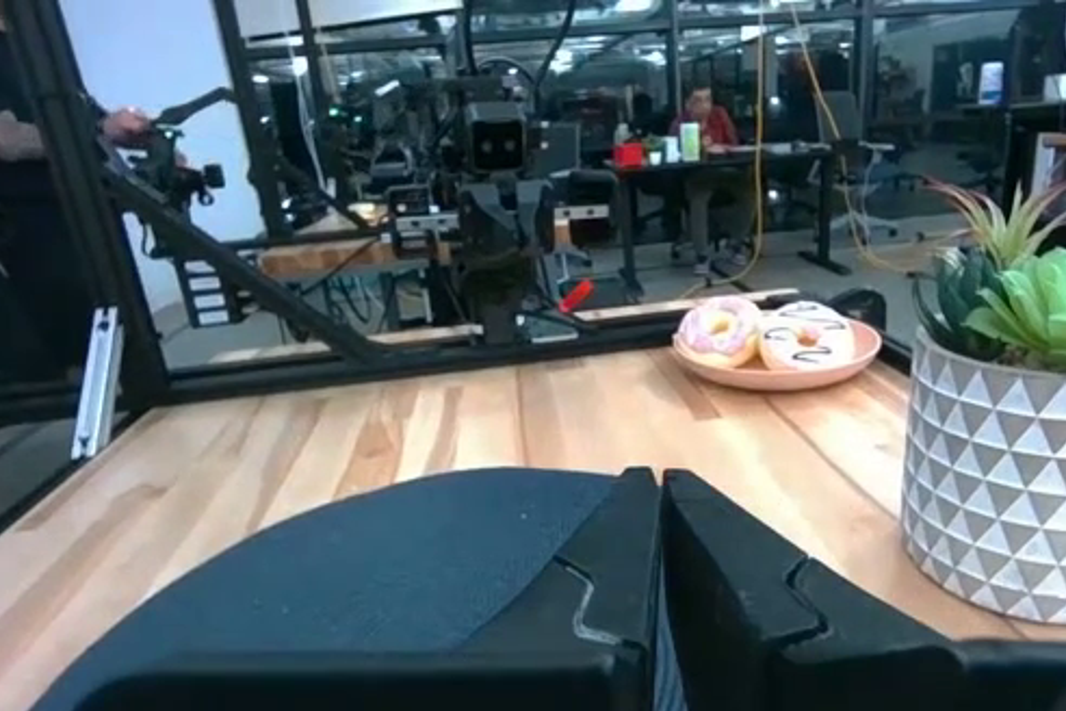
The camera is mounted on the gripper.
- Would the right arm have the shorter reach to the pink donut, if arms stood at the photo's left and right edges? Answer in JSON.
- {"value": "yes"}
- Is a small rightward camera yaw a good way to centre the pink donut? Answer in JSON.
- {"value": "yes"}
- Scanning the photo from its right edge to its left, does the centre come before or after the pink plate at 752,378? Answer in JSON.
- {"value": "after"}
